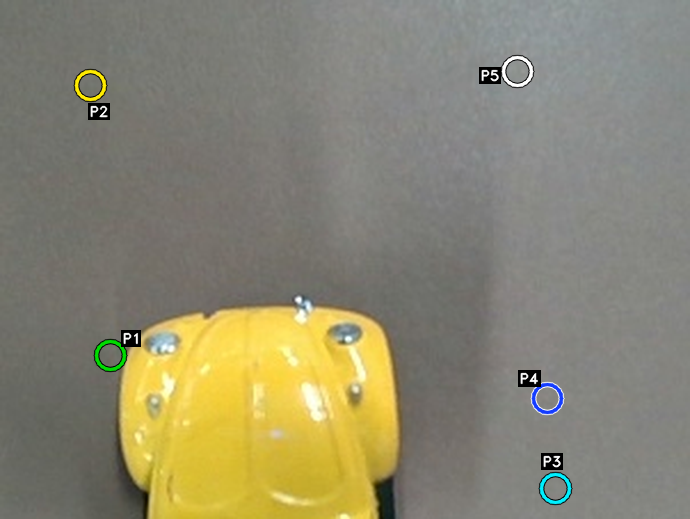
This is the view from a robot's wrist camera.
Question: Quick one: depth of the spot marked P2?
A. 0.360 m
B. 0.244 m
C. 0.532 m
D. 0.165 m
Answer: D

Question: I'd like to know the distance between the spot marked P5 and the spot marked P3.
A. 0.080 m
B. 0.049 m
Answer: A

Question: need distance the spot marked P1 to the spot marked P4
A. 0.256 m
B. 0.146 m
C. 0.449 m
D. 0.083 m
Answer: D

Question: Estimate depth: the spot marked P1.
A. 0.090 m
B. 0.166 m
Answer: B

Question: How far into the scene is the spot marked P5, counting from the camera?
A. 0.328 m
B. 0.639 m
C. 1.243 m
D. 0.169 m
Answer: D

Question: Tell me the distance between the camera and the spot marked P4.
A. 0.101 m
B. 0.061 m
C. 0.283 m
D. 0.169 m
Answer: D

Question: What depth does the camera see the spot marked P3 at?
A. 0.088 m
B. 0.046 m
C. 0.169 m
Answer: C

